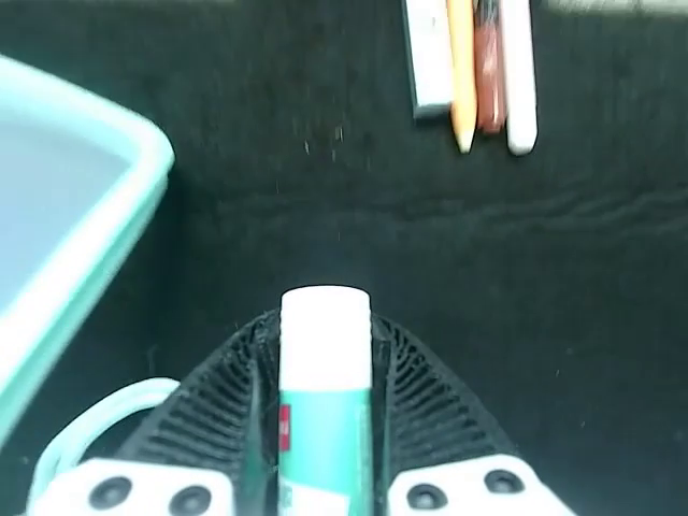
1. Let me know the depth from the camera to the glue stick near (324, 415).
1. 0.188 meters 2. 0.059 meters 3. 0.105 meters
3
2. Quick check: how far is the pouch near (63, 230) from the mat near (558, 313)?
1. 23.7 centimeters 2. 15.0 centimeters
1
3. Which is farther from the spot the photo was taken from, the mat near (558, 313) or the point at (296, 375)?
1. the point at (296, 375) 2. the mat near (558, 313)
2
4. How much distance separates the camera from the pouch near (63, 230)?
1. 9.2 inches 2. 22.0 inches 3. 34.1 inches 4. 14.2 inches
1
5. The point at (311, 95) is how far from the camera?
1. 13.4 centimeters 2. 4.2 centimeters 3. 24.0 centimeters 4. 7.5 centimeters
3
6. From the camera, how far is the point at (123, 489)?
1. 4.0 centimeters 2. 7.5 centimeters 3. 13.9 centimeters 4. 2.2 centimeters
2
